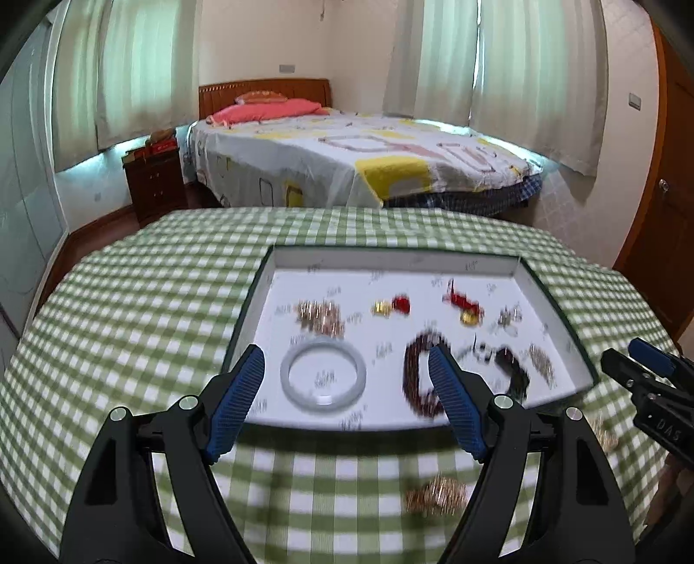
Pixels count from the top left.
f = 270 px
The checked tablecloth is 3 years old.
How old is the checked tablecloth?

3 years old

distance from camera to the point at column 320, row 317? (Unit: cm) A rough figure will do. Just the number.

25

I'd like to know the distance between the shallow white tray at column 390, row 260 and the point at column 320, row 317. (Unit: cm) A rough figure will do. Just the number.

12

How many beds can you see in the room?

There is one bed.

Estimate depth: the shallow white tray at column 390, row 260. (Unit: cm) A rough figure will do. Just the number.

32

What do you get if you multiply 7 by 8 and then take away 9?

47

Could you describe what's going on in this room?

A white tray with a dark rim sits on a table covered with a green-and-white checked cloth, holding small trinkets that look like jewellery and a white ring. Black gripper fingers with blue pads reach in from the bottom of the view. Behind the table are a bed with a patterned cover, a small dark cabinet and pale curtains.

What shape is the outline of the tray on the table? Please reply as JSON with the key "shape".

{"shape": "rectangle"}

